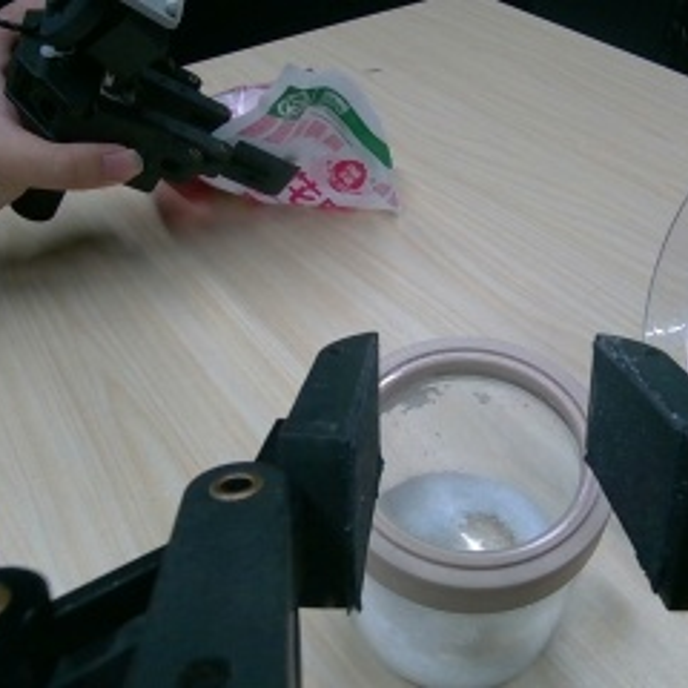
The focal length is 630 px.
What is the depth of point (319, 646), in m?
0.217
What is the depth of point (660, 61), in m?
1.596
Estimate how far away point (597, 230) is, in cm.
39.1
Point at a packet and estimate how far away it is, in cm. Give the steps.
Pixel: (308, 118)
Edges: (217, 130), (385, 143)
Size in pixels = sqrt((385 - 217)^2 + (143 - 130)^2) = 169 px
Actual size ≈ 9.3 cm
Depth = focal length * actual size / size in pixels = 630 * 9.3 / 169 = 34.7 cm
